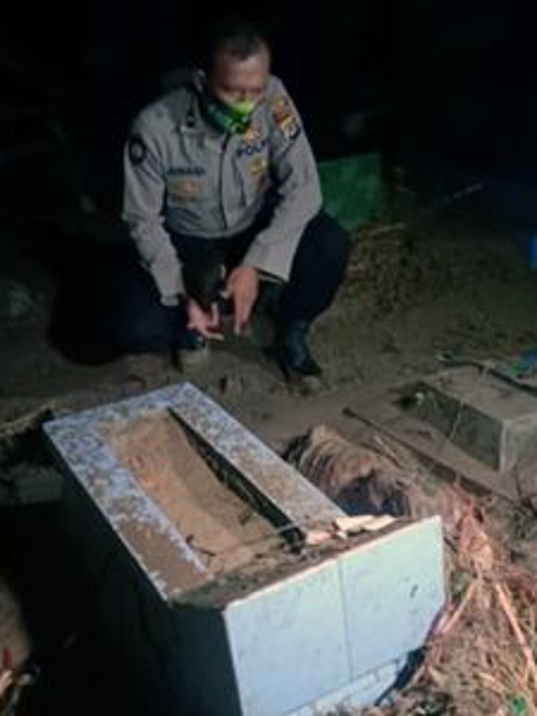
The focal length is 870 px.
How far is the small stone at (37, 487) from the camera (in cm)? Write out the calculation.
Edge pixels: (13, 485), (62, 485)
True size ≈ 19.6 cm
Size in the image = 62 − 13 = 49 px
Distance = focal length × true size ÷ size in the image = 870 × 19.6 ÷ 49 = 348.0 cm
